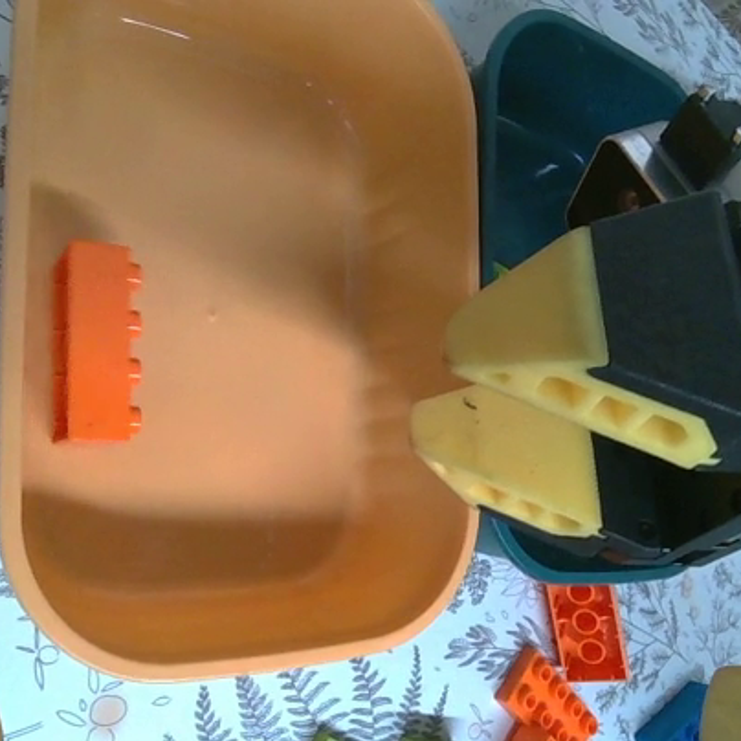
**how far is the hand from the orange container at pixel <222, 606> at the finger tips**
0.179 m.

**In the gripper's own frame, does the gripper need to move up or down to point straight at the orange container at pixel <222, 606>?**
Down.

